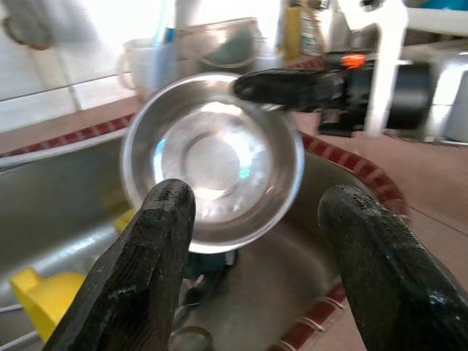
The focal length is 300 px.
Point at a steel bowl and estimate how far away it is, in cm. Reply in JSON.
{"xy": [238, 153], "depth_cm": 25.8}
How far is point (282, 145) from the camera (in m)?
0.243
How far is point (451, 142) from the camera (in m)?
0.184
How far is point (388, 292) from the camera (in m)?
0.064
